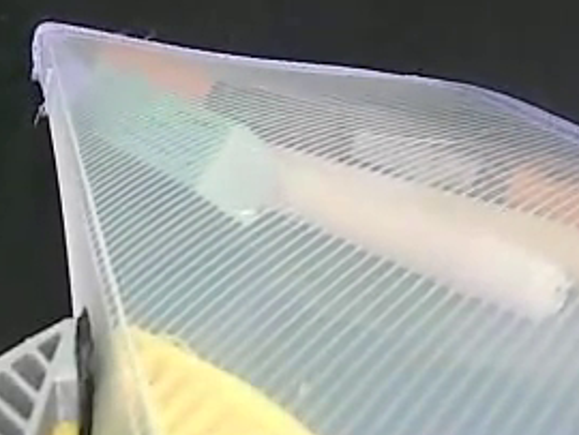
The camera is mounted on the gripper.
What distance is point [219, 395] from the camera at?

Estimated at 11.4cm.

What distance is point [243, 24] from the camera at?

Estimated at 31.4cm.

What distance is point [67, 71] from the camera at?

Estimated at 26.4cm.

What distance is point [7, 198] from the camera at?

Estimated at 28.4cm.

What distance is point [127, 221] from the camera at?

Estimated at 20.7cm.

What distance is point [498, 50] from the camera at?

Estimated at 34.8cm.

